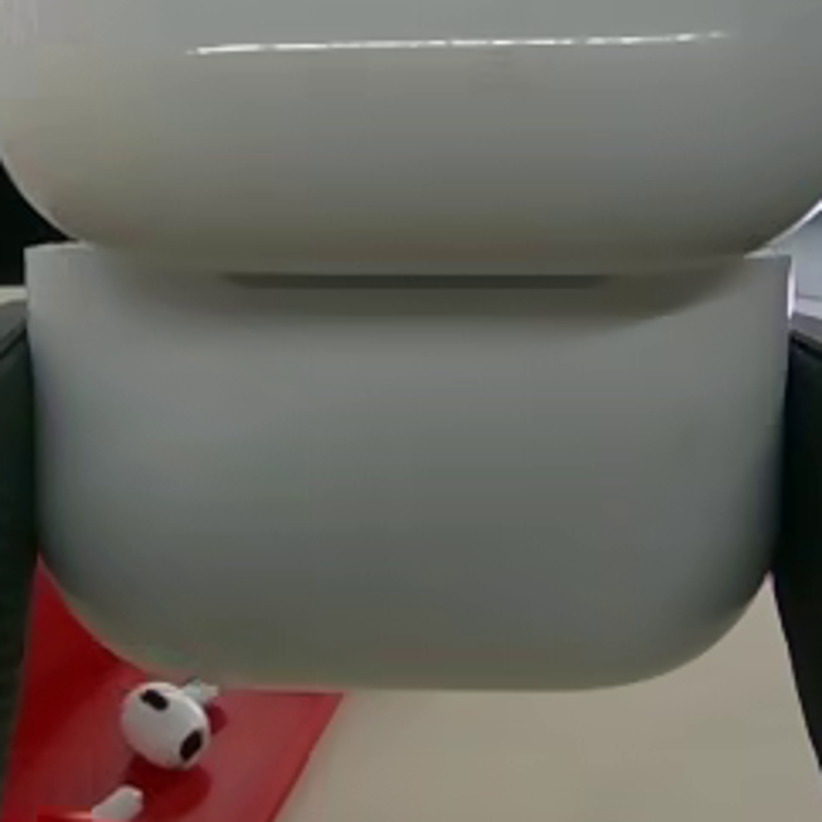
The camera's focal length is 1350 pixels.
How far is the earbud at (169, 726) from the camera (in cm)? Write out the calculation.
Real span ≈ 1.9 cm
Opposite edges: (123, 726), (208, 726)
Apparent span = 208 - 123 = 85 px
Depth = focal length · real span / apparent span = 1350 · 1.9 / 85 = 30.2 cm
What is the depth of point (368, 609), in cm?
8.7
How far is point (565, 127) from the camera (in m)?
0.077
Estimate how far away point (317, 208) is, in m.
0.080
